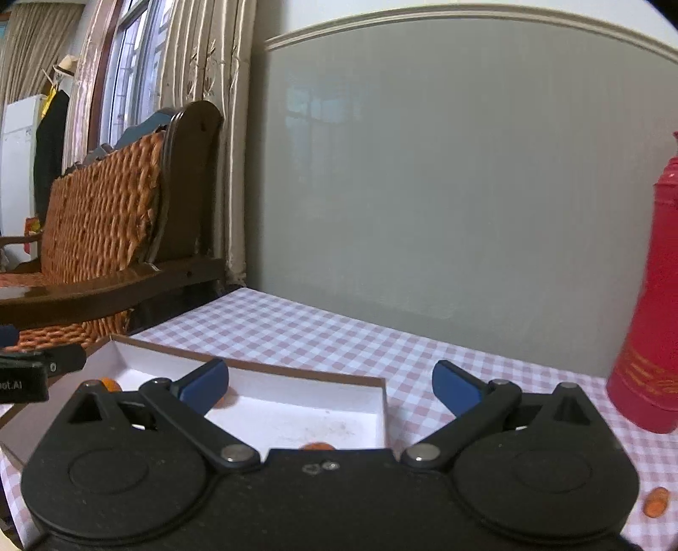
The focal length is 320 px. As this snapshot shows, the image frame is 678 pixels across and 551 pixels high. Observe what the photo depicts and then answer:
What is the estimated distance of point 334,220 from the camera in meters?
0.549

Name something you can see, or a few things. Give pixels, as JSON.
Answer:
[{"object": "red thermos", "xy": [648, 339]}, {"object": "small orange fruit", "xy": [657, 502]}]

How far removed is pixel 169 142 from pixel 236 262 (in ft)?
0.937

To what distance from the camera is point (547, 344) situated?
1.304ft

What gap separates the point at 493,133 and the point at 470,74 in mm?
102

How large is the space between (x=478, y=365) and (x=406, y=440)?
0.179m

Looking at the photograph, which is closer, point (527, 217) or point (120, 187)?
point (527, 217)

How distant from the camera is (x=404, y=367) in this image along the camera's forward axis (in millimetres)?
384

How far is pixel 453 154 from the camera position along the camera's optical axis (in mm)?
414

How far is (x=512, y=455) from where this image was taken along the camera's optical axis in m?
0.051

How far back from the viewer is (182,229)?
56.2 centimetres

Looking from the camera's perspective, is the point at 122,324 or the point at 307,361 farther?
the point at 122,324

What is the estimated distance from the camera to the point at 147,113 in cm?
107.0

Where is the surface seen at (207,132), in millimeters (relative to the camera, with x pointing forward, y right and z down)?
(543, -252, -312)

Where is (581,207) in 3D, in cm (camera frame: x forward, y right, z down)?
(33.0, 34.8, -11.2)

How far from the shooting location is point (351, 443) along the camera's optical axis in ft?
0.835

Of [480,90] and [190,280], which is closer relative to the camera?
[480,90]

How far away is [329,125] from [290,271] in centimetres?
29.5
